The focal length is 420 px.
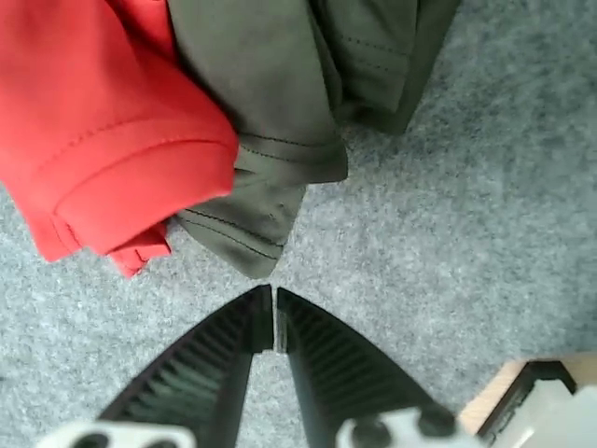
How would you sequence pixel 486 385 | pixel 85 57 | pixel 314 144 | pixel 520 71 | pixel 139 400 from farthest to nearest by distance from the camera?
pixel 486 385 → pixel 520 71 → pixel 314 144 → pixel 85 57 → pixel 139 400

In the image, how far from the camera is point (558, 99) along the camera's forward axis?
149 mm

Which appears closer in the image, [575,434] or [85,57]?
[85,57]

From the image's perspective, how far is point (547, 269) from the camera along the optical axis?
16.5cm

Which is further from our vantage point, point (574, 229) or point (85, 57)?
point (574, 229)

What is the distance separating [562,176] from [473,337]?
72 millimetres

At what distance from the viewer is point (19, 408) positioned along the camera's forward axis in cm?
24.5

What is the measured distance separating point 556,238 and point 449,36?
0.085 m

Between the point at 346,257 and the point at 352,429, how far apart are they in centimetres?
10.8

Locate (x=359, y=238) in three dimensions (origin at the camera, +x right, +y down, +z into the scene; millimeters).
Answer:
(27, 6, 177)

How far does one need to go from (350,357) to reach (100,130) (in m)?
0.082

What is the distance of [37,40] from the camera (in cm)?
10.3

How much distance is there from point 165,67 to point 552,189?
5.60 inches

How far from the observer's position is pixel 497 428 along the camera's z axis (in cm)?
19.0

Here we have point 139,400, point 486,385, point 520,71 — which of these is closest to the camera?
point 139,400

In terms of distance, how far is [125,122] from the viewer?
106 mm

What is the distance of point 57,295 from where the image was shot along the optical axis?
0.218m

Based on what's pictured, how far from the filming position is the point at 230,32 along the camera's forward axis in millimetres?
110

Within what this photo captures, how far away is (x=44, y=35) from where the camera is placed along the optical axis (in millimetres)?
103

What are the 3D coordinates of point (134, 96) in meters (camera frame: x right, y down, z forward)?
(-0.043, -0.034, 0.111)

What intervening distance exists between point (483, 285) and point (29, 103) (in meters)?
0.165

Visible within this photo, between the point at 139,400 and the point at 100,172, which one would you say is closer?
the point at 139,400

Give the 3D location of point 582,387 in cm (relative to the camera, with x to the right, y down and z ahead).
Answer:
(12.1, 6.9, 17.8)
